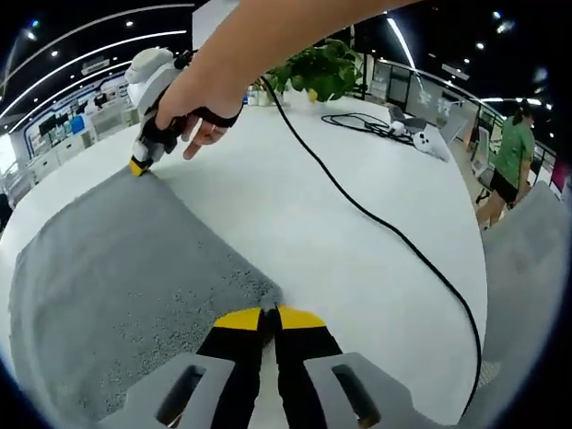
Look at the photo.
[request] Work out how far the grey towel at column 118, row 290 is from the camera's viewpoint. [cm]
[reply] 10.4 centimeters from the camera.
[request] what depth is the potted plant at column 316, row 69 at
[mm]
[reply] Somewhere near 485 millimeters.
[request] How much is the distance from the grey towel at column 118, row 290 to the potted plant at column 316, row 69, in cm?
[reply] Around 68.3 centimeters.
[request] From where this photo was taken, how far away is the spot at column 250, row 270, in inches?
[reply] The camera is 5.3 inches from the spot at column 250, row 270.
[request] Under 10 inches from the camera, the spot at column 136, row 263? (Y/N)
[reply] Y
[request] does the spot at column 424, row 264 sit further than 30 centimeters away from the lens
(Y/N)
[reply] N
